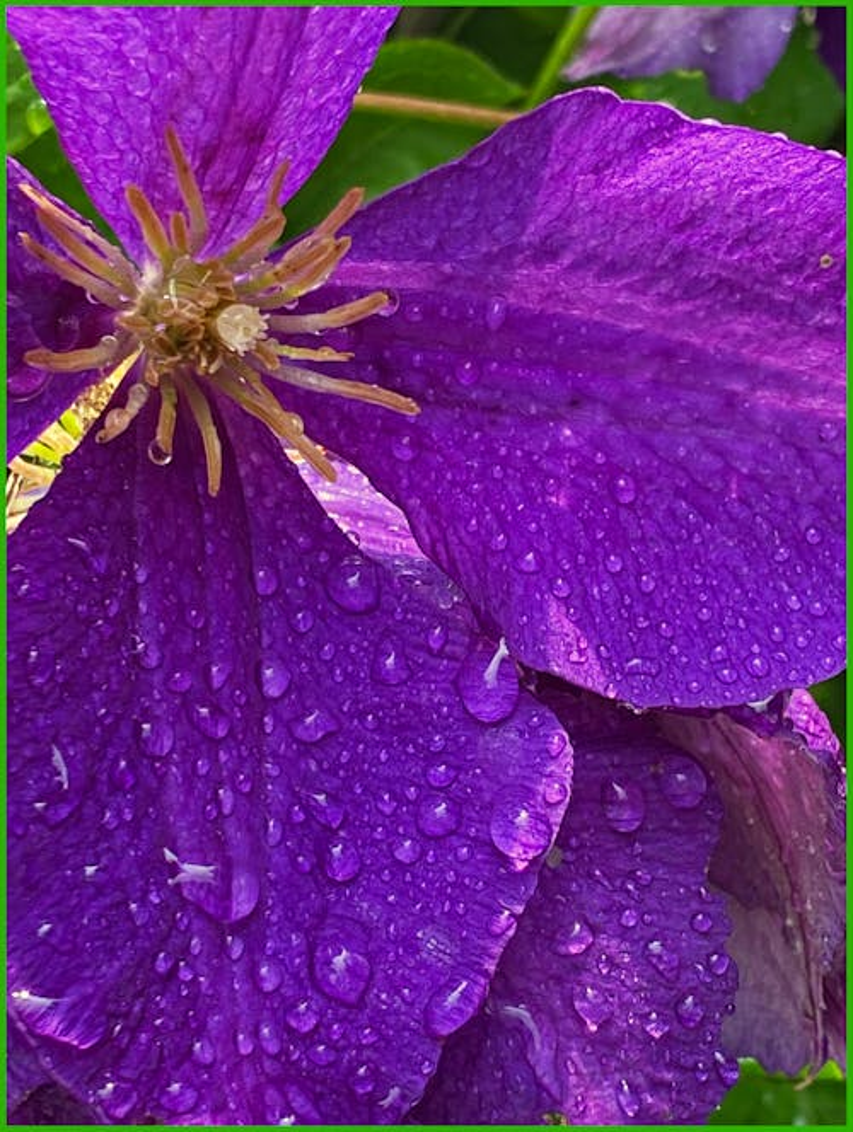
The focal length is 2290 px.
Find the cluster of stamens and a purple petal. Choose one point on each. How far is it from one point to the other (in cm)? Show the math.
Cluster of stamens: at (208, 316), depth ~ 13.9 cm
Purple petal: at (255, 798), depth ~ 14.1 cm
Offset in the image plane ~ 3.0 cm
Depth offset = 14.1 - 13.9 = 0.2 cm
Straight-line distance = sqrt(offset in the image plane**2 + depth offset**2) = sqrt(3.0**2 + 0.2**2) = 3.0 cm
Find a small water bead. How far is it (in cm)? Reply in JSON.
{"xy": [488, 684], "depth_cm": 14.5}
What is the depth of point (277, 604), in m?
0.145
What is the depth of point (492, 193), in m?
0.141
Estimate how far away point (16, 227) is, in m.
0.131
